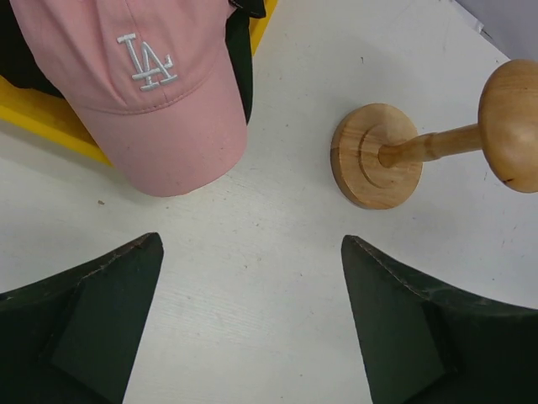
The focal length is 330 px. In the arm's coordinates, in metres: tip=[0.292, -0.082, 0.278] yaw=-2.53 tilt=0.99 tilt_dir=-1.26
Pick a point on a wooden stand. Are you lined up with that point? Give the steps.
Wooden stand: at (380, 151)
Where the gripper would land if lowered vertically: (168, 227)
Error right in the picture ≈ 0.281 m
Error up in the picture ≈ 0.106 m
Picture right, in the arm's axes = (cos(yaw), sin(yaw)) = (cos(-2.53), sin(-2.53)) = (-0.819, -0.574)
Picture up, in the arm's axes = (-sin(yaw), cos(yaw)) = (0.574, -0.819)
Move = error right * picture right + error up * picture up = 0.281 * (-0.819, -0.574) + 0.106 * (0.574, -0.819) = (-0.169, -0.248) m
Goal = tip + move = (0.292, -0.082) + (-0.169, -0.248) = (0.123, -0.330) m
Distance to move = sqrt((-0.169)^2 + (-0.248)^2) = 0.300 m
Lined up (within 0.02 m)? 0.300 >= 0.02, so no
